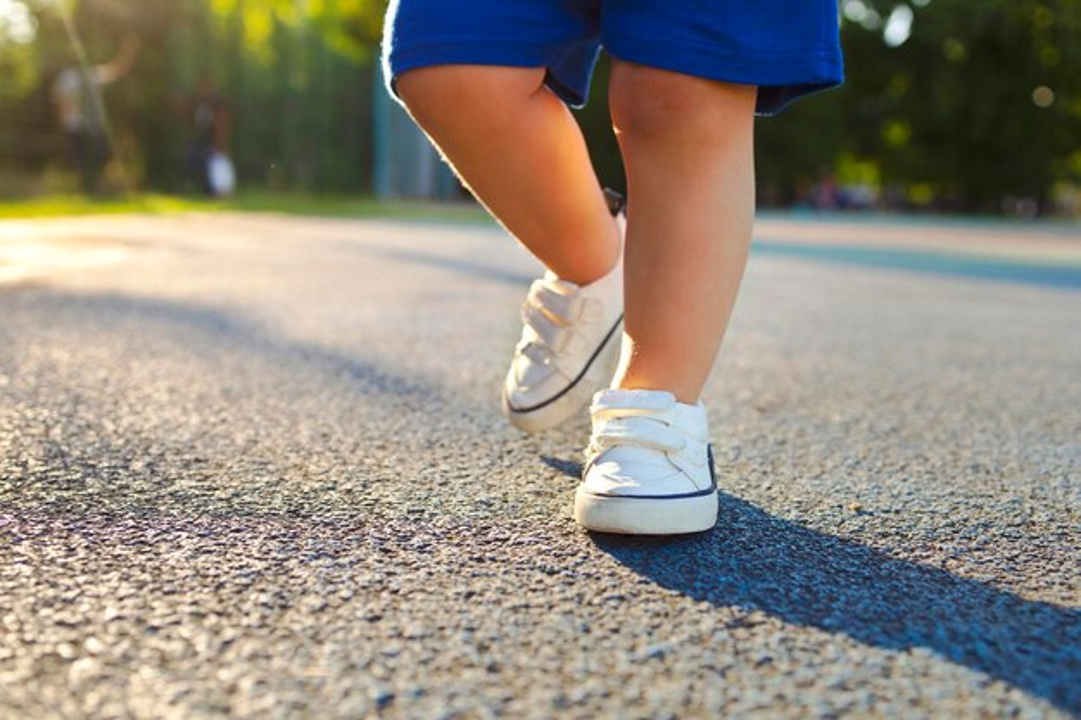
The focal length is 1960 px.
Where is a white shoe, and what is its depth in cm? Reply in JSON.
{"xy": [565, 344], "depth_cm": 103.7}
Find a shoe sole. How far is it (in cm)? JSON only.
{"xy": [646, 513], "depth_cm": 85.7}
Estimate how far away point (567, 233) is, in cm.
101.9
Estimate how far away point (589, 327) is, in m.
1.041
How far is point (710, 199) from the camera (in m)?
0.909
